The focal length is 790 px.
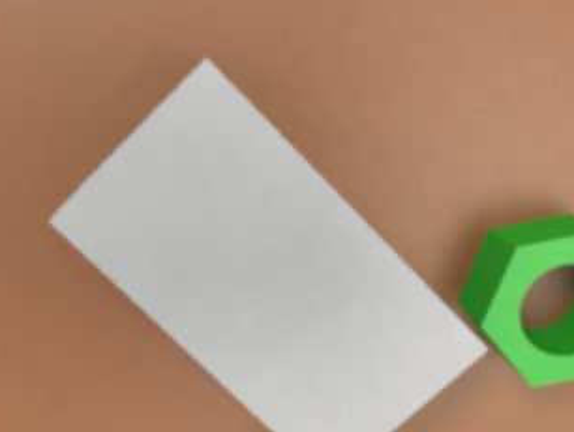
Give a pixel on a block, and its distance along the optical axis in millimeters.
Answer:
[267,275], 160 millimeters

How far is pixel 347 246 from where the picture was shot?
6.33 inches

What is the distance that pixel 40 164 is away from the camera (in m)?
0.173

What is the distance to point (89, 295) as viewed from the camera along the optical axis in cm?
18.1

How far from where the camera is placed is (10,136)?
0.171m

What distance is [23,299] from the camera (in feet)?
0.589

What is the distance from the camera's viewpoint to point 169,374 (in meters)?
0.187

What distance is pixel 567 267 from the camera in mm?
192

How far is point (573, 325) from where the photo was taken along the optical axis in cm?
18.9
